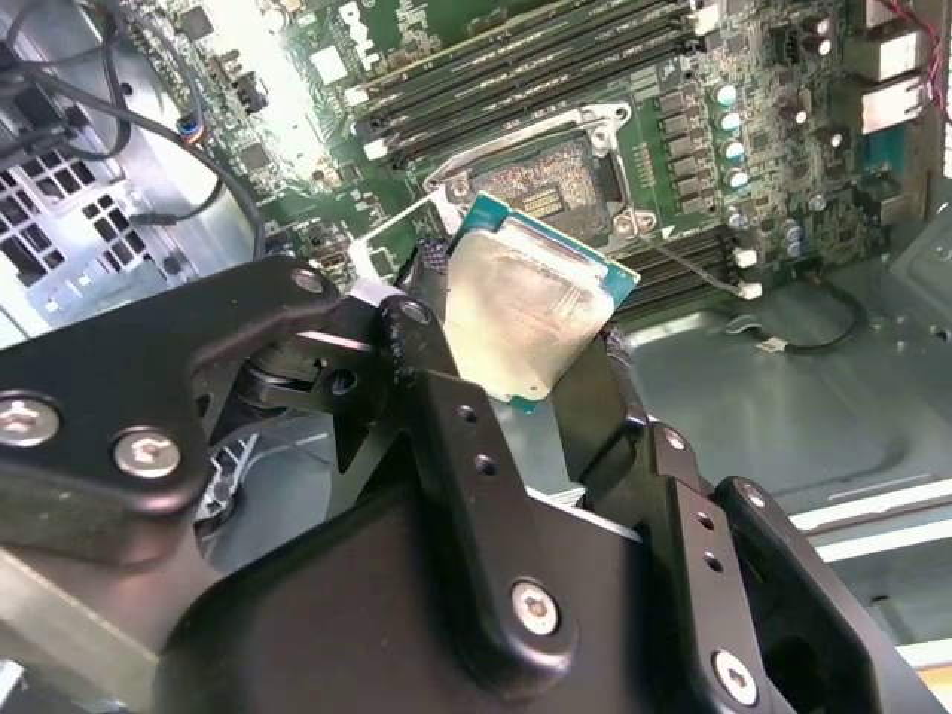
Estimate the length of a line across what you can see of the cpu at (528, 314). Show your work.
Physical size ≈ 4.1 cm
Opposite edges: (447, 269), (586, 346)
Apparent size = √((586 - 447)² + (346 - 269)²) = 159 px
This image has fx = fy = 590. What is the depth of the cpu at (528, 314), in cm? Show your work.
Distance from the camera = focal length × physical size / apparent size = 590 × 4.1 / 159 = 15.2 cm
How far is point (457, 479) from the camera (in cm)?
7.3
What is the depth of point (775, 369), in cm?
28.1
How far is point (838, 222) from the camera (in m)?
0.298
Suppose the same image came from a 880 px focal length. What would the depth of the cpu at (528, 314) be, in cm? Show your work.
Distance from the camera = focal length × physical size / apparent size = 880 × 4.1 / 159 = 22.7 cm
